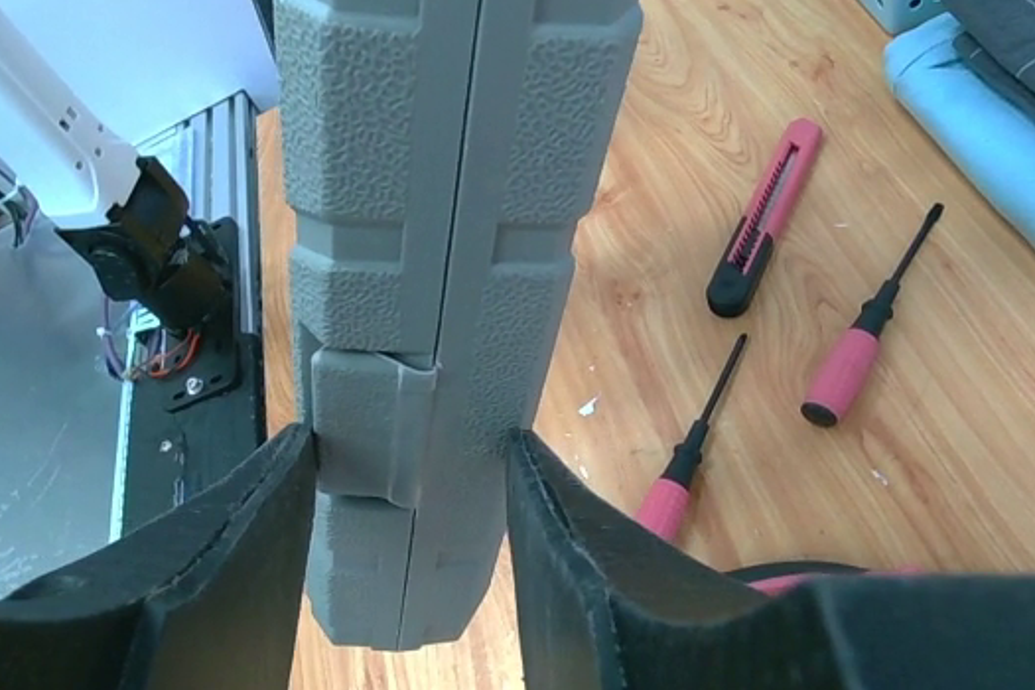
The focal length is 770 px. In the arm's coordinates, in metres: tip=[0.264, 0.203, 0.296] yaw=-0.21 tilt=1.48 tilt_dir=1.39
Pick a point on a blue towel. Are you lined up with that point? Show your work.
Blue towel: at (1024, 172)
Where the gripper would land if lowered straight down: (412, 446)
Gap right in the image ≈ 0.244 m
Gap up in the image ≈ 0.238 m
Image right, in the arm's axes = (cos(yaw), sin(yaw)) = (cos(-0.21), sin(-0.21)) = (0.978, -0.208)
Image up, in the arm's axes = (-sin(yaw), cos(yaw)) = (0.208, 0.978)
Move = gap right · image right + gap up · image up = 0.244 · (0.978, -0.208) + 0.238 · (0.208, 0.978) = (0.288, 0.182) m
New position = tip + move = (0.264, 0.203) + (0.288, 0.182) = (0.552, 0.385) m
Distance to move = √(0.288² + 0.182²) = 0.341 m
Lined up (within 0.02 m)? 0.341 ≥ 0.02, so no
